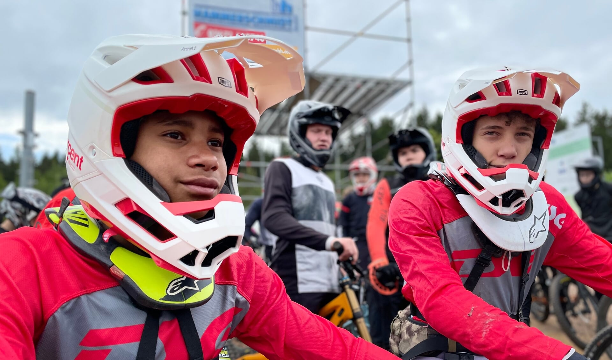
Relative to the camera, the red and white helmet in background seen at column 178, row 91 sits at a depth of 29 inches.
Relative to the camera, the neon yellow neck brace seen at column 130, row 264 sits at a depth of 30 inches.
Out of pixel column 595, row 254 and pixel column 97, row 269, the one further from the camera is pixel column 595, row 254.
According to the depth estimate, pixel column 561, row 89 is 41 inches from the camera.
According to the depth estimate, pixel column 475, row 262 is 38 inches from the camera.
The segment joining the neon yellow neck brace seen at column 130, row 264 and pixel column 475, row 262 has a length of 22 inches.
